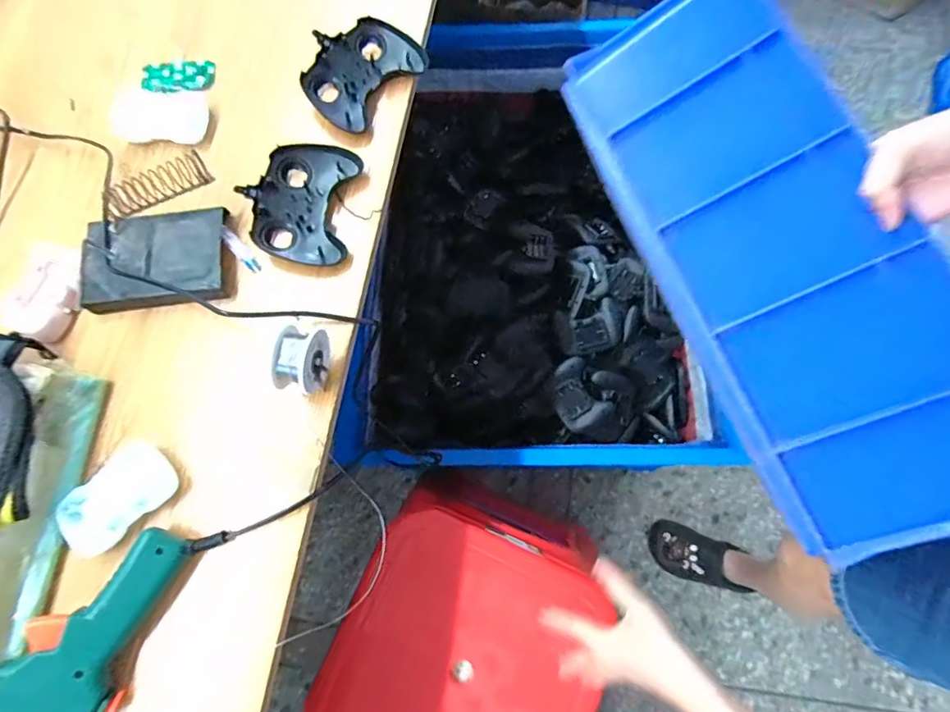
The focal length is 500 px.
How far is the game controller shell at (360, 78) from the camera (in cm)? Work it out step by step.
Opposite edges: (402, 31), (320, 115)
Actual span ~ 12.1 cm
Apparent span = sqrt((402 - 320)**2 + (115 - 31)**2) = 117 px
Distance from the camera = focal length * actual span / apparent span = 500 * 12.1 / 117 = 51.7 cm
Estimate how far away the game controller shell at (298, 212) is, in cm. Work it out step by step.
Opposite edges: (252, 240), (361, 160)
Actual span ~ 12.9 cm
Apparent span = sqrt((361 - 252)**2 + (240 - 160)**2) = 135 px
Distance from the camera = focal length * actual span / apparent span = 500 * 12.9 / 135 = 47.8 cm
